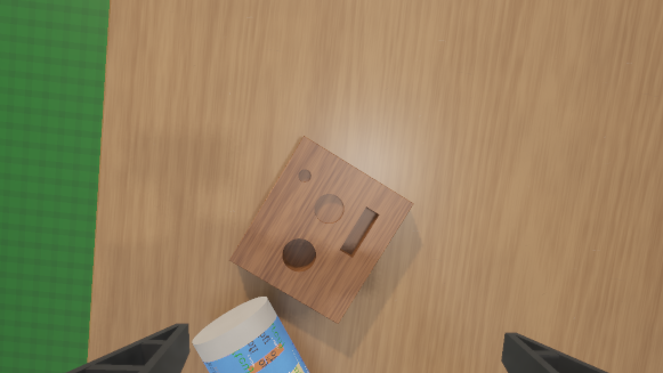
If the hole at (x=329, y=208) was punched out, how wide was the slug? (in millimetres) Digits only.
23

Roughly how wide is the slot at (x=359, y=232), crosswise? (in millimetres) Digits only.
12

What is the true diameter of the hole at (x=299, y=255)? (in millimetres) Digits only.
26

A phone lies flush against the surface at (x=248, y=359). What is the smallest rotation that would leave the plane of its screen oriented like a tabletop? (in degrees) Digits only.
11

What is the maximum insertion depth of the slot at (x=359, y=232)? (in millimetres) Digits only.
13

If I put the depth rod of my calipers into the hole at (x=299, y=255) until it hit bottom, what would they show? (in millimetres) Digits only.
19

